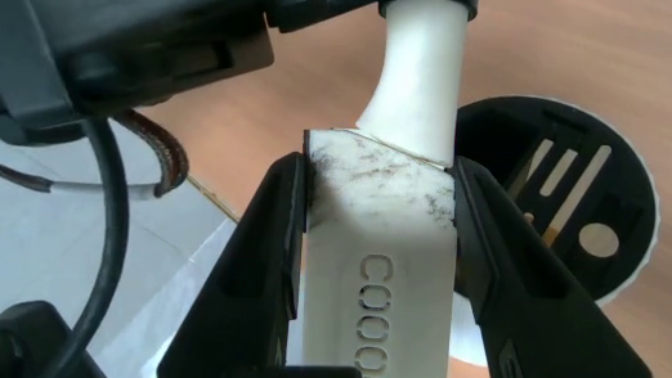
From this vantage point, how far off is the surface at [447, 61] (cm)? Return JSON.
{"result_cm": 11.9}

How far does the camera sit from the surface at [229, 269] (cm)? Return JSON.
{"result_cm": 8.8}

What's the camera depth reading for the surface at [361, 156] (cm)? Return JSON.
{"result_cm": 12.5}

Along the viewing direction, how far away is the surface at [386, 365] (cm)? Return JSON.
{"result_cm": 13.0}

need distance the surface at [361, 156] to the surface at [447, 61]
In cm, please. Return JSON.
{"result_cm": 3.7}

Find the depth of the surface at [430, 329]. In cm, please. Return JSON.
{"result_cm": 12.8}

